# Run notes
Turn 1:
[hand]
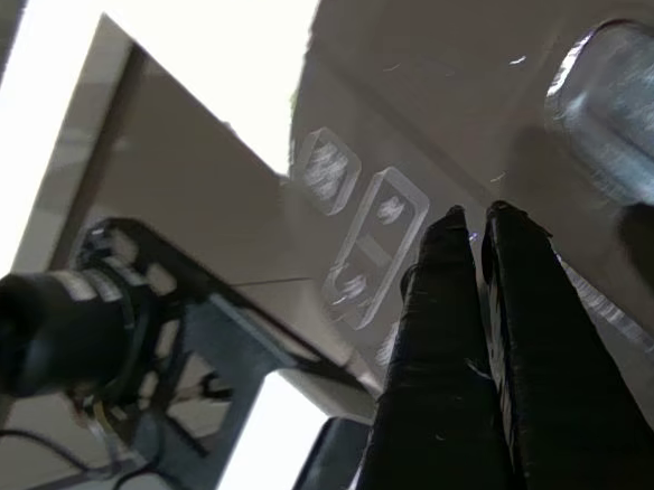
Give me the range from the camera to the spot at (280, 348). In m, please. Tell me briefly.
I'd say 0.478m.

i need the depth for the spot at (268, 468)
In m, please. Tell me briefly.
It's about 0.471m away.

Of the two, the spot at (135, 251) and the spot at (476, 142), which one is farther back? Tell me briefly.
The spot at (135, 251) sits farther back.

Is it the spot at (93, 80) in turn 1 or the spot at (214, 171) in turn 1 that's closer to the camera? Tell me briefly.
That's the spot at (93, 80) in turn 1.

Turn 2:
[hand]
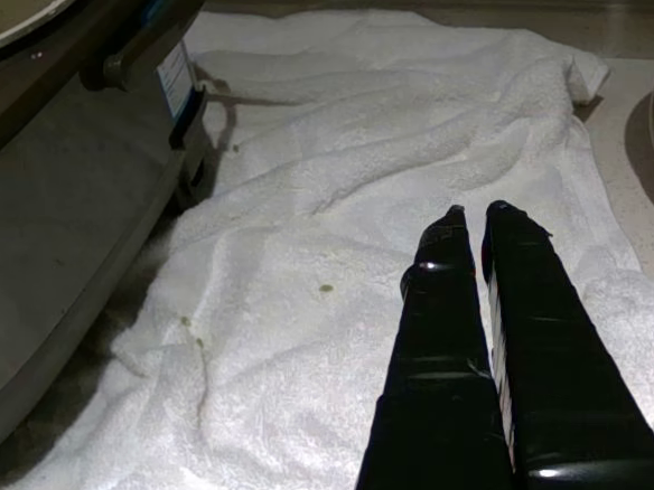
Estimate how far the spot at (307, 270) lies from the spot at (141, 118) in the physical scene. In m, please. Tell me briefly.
Close to 0.125m.

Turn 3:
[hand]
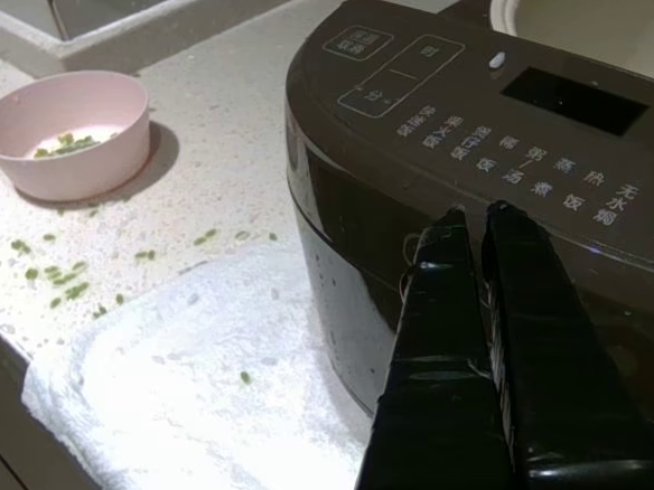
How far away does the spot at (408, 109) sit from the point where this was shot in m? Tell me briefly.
It's about 0.218m away.

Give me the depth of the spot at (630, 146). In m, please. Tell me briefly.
Approximately 0.186m.

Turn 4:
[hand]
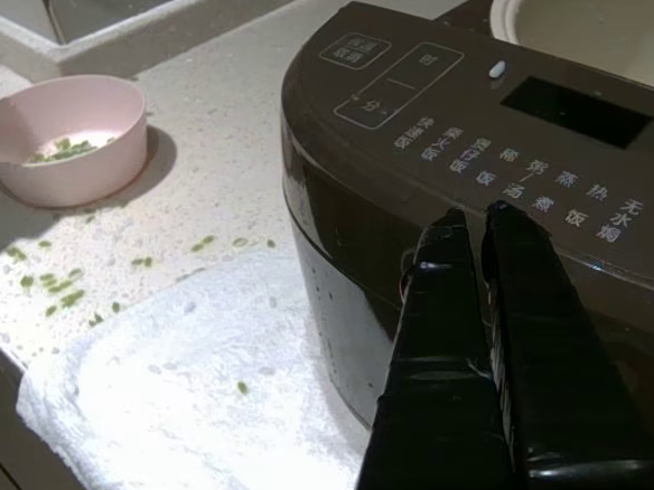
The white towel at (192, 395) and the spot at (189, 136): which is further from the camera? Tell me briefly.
Farther: the spot at (189, 136)

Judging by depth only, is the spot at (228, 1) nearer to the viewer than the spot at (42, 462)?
Yep.

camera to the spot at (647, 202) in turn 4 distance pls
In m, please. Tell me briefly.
0.170m.

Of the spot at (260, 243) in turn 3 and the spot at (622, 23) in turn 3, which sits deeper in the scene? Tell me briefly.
The spot at (260, 243) in turn 3, I'd say.

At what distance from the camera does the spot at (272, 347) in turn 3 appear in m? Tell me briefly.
0.402m.

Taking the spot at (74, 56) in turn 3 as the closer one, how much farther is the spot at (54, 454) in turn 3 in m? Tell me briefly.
Depth difference is 0.204m.

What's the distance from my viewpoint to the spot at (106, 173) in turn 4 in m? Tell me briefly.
Approximately 0.520m.

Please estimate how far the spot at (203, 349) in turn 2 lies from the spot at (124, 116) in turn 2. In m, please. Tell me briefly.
Estimated: 0.129m.

